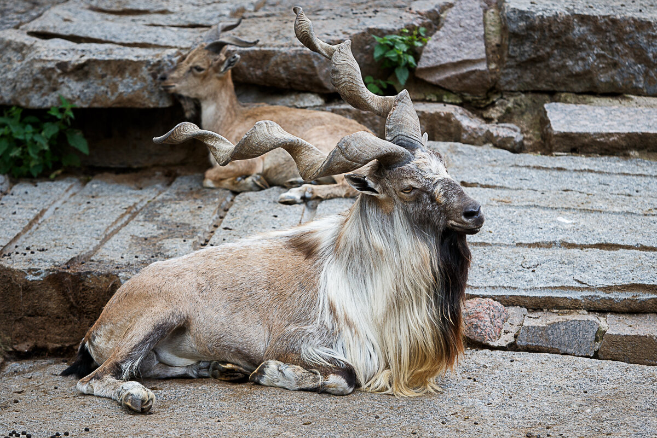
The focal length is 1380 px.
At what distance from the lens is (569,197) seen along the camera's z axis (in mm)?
11492

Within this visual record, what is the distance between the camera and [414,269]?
727 cm

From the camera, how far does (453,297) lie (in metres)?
7.36

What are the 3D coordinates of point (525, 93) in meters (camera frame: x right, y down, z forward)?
(2.20, -1.40, 15.44)

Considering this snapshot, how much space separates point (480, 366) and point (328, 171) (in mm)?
1616

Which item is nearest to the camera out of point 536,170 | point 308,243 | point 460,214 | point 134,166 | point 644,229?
point 460,214

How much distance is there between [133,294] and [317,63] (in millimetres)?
7140

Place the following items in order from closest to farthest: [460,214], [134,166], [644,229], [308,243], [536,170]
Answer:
[460,214], [308,243], [644,229], [536,170], [134,166]

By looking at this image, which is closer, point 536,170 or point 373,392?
point 373,392

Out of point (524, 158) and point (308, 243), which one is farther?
point (524, 158)

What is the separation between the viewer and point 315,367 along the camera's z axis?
732 cm

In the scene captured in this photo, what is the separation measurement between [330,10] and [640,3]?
3.65m

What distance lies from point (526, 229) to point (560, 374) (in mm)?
2934

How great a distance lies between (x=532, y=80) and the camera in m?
15.3

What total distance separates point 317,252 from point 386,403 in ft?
4.55

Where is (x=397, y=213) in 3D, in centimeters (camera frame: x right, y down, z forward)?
(36, -3, 732)

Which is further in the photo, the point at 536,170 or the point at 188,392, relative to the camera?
the point at 536,170

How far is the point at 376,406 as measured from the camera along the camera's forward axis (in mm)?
6934

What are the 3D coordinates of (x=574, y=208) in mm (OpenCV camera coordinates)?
(1946, -82, 10977)

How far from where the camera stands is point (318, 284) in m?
7.80

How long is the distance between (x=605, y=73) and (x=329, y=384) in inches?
343

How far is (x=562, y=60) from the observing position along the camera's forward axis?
15.0 metres

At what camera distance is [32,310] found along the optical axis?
10.3 metres
